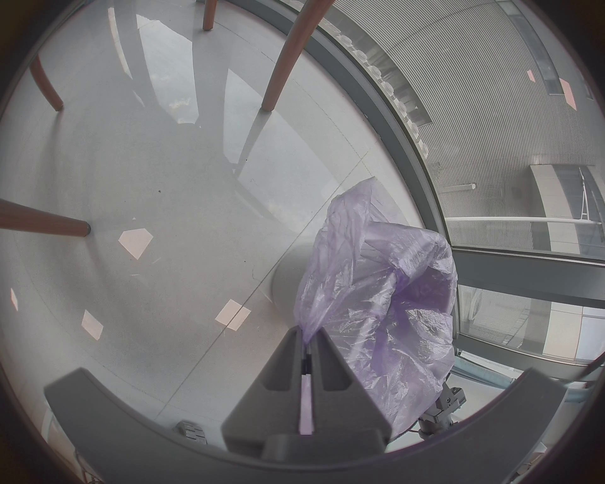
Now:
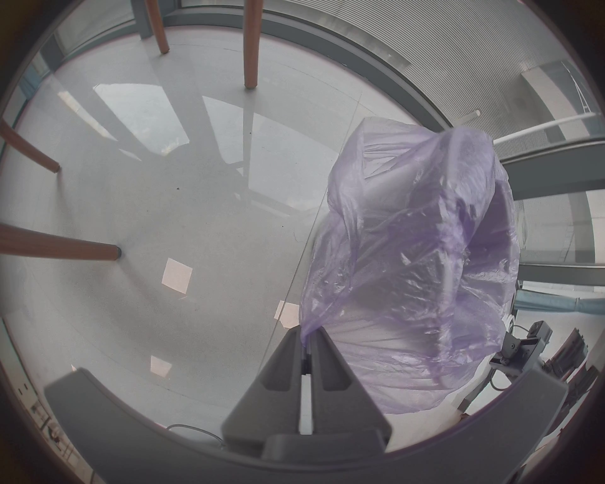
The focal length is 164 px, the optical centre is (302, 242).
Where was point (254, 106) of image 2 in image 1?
[261, 129]
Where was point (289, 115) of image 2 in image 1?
[290, 154]
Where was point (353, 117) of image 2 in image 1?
[349, 174]
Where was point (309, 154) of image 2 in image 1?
[293, 200]
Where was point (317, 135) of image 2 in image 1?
[308, 183]
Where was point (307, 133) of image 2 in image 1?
[300, 178]
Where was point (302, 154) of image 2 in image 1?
[286, 198]
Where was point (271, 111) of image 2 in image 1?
[275, 143]
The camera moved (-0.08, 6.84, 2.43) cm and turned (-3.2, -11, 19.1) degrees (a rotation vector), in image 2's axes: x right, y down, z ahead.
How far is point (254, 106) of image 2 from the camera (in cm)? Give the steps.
Match in image 1: (261, 129)
Lens distortion: too large to triangulate
Depth: about 26.1 cm
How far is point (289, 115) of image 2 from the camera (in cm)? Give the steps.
Match in image 1: (290, 154)
Lens distortion: too large to triangulate
Depth: about 28.1 cm
